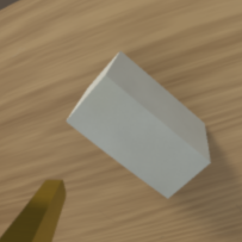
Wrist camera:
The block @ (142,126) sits fourteen centimetres from the camera.
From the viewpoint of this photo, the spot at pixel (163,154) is fifteen centimetres away.
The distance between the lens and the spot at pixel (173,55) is seventeen centimetres.
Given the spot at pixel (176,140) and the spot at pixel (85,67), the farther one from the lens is the spot at pixel (85,67).
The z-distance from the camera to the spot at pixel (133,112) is fourteen centimetres.
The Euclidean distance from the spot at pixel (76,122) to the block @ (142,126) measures three centimetres.
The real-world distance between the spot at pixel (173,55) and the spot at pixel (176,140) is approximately five centimetres.
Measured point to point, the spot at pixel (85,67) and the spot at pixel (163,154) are six centimetres apart.
